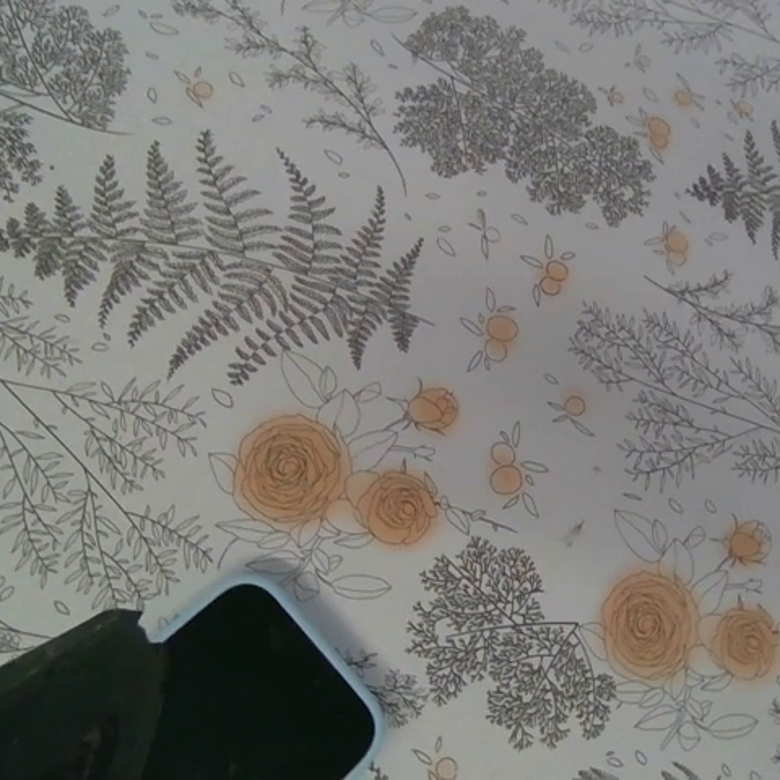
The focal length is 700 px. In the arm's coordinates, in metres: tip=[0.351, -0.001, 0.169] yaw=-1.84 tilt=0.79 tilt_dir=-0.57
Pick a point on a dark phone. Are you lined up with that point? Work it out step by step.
Dark phone: at (265, 719)
Where the gripper would land if lowered vertically: (369, 626)
Offset right in the picture ≈ -0.033 m
Offset up in the picture ≈ -0.029 m
Picture right, in the arm's axes = (cos(yaw), sin(yaw)) = (cos(-1.84), sin(-1.84)) = (-0.266, -0.964)
Picture up, in the arm's axes = (-sin(yaw), cos(yaw)) = (0.964, -0.266)
Move = offset right · picture right + offset up · picture up = -0.033 · (-0.266, -0.964) + (-0.029) · (0.964, -0.266) = (-0.019, 0.040) m
New position = tip + move = (0.351, -0.001) + (-0.019, 0.040) = (0.332, 0.039) m
Length of the move = √((-0.019)² + 0.040²) = 0.044 m
Lined up (within 0.02 m)? 0.044 ≥ 0.02, so no
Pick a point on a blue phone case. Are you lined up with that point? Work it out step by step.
Blue phone case: at (257, 580)
Where the gripper would land if lowered vertically: (369, 626)
Offset right in the picture ≈ -0.038 m
Offset up in the picture ≈ 0.015 m
Picture right, in the arm's axes = (cos(yaw), sin(yaw)) = (cos(-1.84), sin(-1.84)) = (-0.266, -0.964)
Picture up, in the arm's axes = (-sin(yaw), cos(yaw)) = (0.964, -0.266)
Move = offset right · picture right + offset up · picture up = -0.038 · (-0.266, -0.964) + 0.015 · (0.964, -0.266) = (0.025, 0.033) m
New position = tip + move = (0.351, -0.001) + (0.025, 0.033) = (0.376, 0.032) m
Length of the move = √(0.025² + 0.033²) = 0.041 m
Lined up (within 0.02 m)? 0.041 ≥ 0.02, so no
